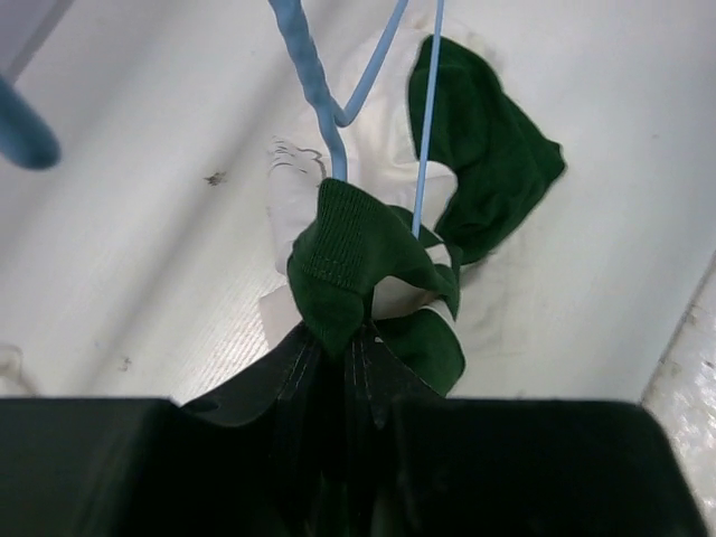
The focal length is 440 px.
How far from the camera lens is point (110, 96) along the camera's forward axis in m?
0.459

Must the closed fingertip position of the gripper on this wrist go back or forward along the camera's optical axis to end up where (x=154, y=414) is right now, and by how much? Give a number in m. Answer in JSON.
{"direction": "back", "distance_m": 0.115}

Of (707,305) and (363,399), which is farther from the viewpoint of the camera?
(707,305)

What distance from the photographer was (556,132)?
0.414m

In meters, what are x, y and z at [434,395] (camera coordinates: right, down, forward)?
(0.015, 0.022, 0.081)

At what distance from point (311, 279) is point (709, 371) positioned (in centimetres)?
41.6

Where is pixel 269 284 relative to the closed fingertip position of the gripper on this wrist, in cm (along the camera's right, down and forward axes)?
(-7.4, -0.8, 26.5)

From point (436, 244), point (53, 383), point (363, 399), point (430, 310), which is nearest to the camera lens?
point (363, 399)

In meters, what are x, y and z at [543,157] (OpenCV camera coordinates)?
(0.168, -0.105, 0.386)

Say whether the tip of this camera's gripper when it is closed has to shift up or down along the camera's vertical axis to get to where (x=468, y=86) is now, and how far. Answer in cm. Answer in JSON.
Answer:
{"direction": "up", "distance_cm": 16.8}

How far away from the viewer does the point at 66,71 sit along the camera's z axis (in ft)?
1.535

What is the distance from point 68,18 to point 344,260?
55.4 cm

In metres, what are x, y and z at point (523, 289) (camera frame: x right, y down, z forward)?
(0.153, 0.013, 0.395)

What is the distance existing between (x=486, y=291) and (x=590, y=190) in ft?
0.450

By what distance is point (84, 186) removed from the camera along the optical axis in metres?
0.445

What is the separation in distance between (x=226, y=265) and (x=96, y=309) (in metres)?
0.136

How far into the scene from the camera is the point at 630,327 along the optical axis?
0.382m

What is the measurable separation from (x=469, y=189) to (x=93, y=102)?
1.314 feet

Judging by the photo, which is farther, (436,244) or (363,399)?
(436,244)

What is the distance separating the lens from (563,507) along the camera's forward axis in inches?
1.14

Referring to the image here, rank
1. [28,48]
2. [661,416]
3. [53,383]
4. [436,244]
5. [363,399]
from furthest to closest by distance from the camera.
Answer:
[28,48] → [53,383] → [661,416] → [436,244] → [363,399]

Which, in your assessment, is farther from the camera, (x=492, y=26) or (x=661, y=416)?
(x=492, y=26)

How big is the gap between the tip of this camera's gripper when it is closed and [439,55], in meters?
0.286

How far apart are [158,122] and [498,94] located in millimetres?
335

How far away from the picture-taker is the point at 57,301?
16.87 inches

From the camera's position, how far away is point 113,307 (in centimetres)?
42.3

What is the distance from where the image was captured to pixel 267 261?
417mm
